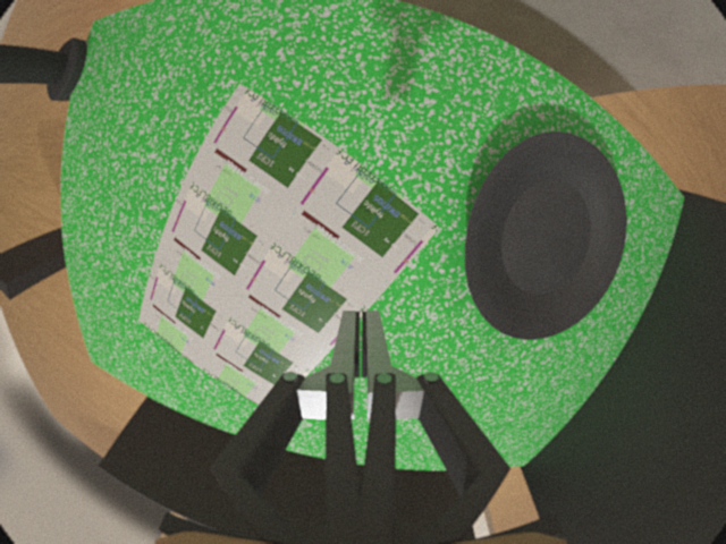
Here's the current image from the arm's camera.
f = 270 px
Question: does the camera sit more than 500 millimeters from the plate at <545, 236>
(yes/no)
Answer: No

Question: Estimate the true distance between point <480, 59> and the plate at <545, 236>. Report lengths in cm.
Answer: Approximately 16.8 centimeters

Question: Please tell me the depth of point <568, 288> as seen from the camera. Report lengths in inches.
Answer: Approximately 9.2 inches

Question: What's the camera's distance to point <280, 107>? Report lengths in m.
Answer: Approximately 0.185 meters

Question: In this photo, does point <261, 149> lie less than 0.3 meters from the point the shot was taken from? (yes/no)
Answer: Yes

